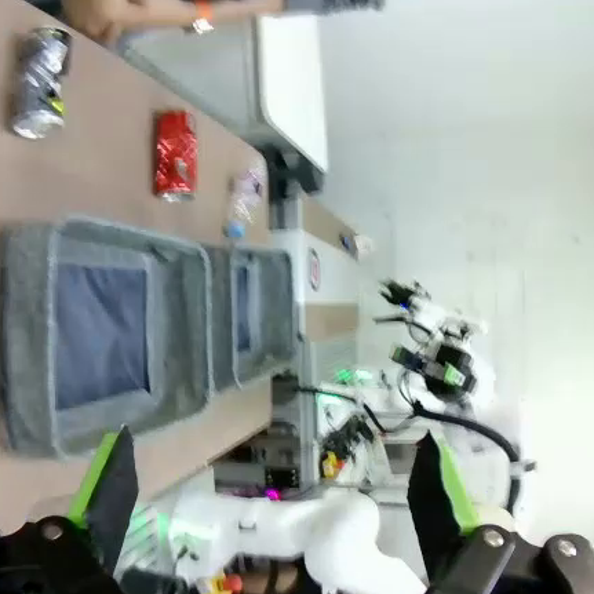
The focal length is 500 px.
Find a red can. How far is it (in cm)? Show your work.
Position in the image: (177, 134)
Opposite edges: (156, 155), (196, 155)
Size in pixels = 196 - 156 = 40 px
Physical size ~ 5.6 cm
Distance = focal length * physical size / size in pixels = 500 * 5.6 / 40 = 70.0 cm
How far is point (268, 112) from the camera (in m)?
1.277
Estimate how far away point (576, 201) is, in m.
2.948
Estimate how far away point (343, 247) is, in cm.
261.3
